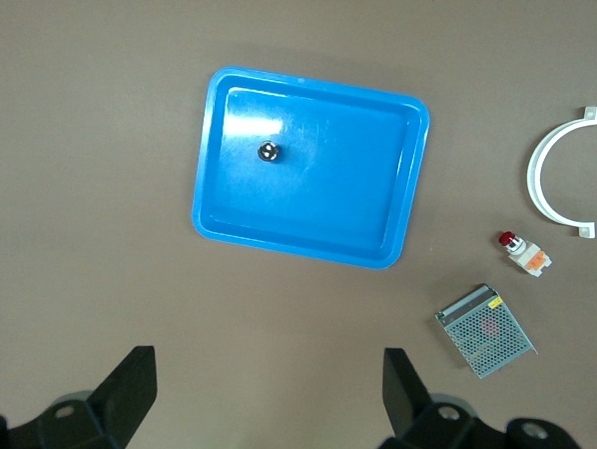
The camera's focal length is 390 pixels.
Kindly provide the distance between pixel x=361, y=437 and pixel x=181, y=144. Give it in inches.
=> roughly 23.6 in
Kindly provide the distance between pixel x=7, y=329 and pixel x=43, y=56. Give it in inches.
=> roughly 18.8 in
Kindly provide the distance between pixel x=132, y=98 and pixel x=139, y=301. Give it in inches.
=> roughly 13.3 in
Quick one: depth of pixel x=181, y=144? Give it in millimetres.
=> 620 mm.
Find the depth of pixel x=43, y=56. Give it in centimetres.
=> It's about 60.4 cm away.
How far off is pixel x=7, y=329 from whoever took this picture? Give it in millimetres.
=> 683 mm, roughly.
